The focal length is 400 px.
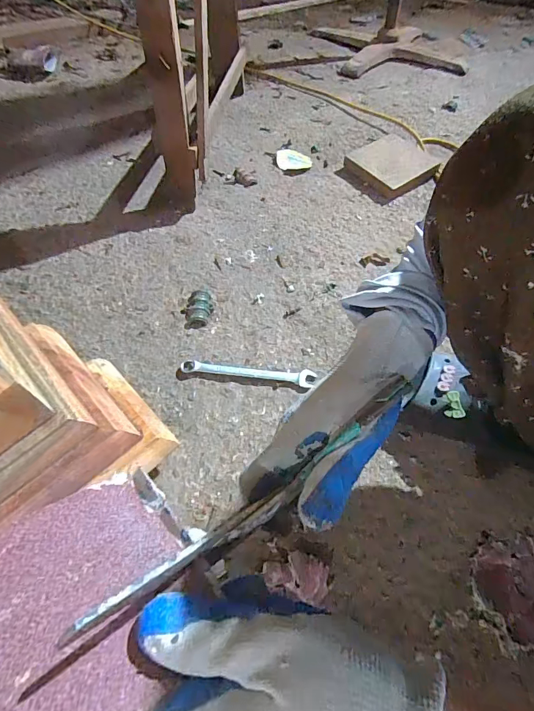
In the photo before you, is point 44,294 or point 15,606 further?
point 44,294

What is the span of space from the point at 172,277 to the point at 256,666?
53.2 cm

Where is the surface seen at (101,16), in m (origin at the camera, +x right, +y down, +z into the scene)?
(-0.586, -1.217, 1.318)

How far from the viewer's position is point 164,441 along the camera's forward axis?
1.501 ft

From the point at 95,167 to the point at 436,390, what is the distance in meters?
0.768

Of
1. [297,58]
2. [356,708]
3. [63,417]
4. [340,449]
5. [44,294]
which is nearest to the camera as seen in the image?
[356,708]

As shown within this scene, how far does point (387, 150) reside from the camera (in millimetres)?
809

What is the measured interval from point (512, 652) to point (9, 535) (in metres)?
0.439

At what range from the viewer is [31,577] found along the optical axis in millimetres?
205

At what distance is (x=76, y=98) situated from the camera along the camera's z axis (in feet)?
3.192

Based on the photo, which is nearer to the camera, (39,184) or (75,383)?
(75,383)

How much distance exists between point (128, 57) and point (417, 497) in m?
1.367

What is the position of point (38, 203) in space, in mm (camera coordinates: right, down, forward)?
(-409, -285, 730)

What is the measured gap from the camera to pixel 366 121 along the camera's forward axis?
0.933 m

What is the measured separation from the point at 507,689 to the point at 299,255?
573 mm

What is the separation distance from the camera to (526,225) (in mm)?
150

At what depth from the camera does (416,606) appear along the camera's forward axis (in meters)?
0.424

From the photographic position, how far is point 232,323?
597 millimetres

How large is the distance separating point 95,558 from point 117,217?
24.56 inches

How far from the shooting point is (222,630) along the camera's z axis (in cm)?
19.6

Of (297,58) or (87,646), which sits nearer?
(87,646)

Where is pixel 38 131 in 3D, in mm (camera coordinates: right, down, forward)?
(-516, -522, 894)

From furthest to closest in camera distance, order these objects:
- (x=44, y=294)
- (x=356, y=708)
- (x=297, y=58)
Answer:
(x=297, y=58) > (x=44, y=294) > (x=356, y=708)
